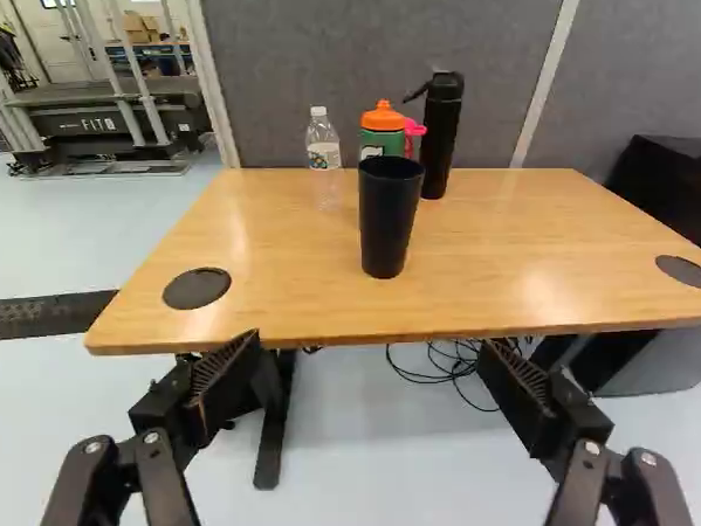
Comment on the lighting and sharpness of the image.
The scene is brightly lit, but the image is slightly soft.
Report the point-to-point distance between the point located at (x=418, y=91) and point (x=192, y=248). [centimeters] Answer in JSON.
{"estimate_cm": 54}
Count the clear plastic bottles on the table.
Just one
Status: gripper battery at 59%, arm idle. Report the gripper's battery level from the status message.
The gripper battery is at 59%.
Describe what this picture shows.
A two-jawed black gripper faces a wooden table holding several bottles and a black cup, with gray panels behind it.
